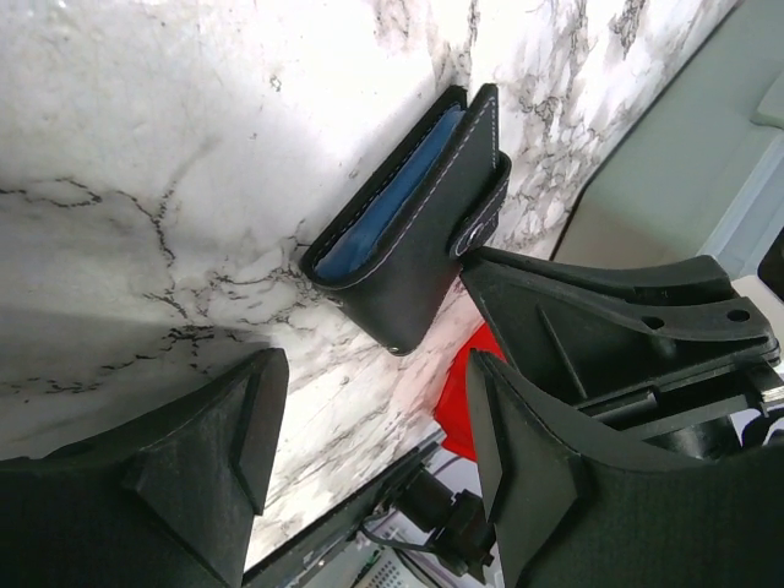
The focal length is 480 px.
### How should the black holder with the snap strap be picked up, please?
Gently, by its sides, without crushing it.

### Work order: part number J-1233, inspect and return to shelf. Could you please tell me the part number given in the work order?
The part number given in the work order is J-1233.

### Where's the card holder seen at 410,233 relative to the claw, left or right?
right

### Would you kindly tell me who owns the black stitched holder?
I'm sorry, but the photo can't show who owns it.

### How far from the camera would you say the card holder seen at 410,233 is? (Unit: centimeters) Digits only.
14.1

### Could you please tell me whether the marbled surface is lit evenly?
No, it is bright in some areas and has a darker shadow across the lower left.

